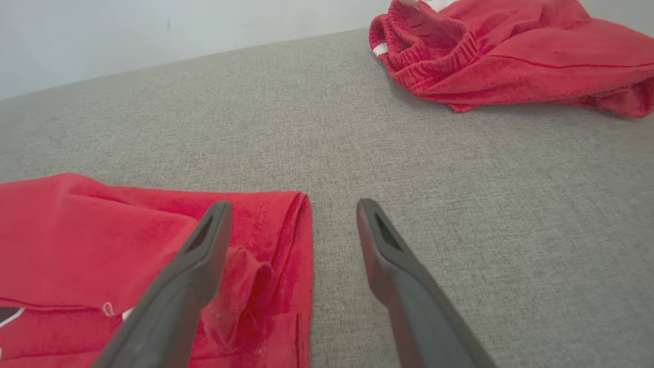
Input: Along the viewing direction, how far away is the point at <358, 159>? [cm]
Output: 19.2 cm, roughly.
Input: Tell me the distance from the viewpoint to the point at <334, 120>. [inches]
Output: Depth: 8.7 in.
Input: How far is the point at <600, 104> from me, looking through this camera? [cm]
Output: 20.7 cm.
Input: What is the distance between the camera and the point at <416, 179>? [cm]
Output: Close to 17.8 cm.
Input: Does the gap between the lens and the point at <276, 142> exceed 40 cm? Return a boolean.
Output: False
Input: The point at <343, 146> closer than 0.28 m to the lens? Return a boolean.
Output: True
